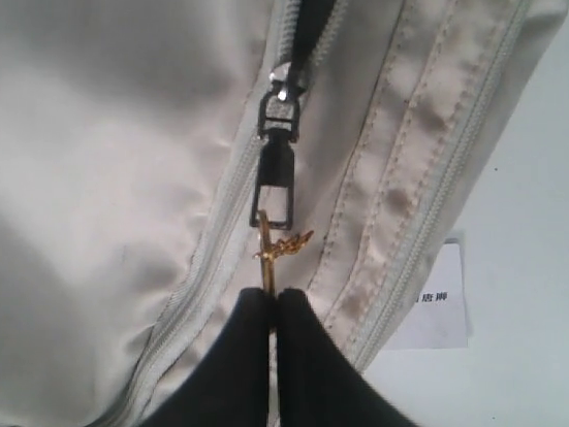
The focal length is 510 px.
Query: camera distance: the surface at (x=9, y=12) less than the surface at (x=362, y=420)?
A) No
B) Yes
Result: A
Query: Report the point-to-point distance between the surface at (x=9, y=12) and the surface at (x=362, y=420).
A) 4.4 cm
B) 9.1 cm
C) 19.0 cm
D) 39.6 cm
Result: C
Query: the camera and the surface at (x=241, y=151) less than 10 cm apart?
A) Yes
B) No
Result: B
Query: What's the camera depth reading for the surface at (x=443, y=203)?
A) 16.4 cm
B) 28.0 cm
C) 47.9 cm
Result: A
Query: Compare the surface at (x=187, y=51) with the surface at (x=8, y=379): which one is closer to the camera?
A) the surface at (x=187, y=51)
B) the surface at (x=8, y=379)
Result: A
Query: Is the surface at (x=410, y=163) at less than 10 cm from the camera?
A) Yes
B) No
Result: B
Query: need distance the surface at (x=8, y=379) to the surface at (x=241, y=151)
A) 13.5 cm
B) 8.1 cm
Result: A
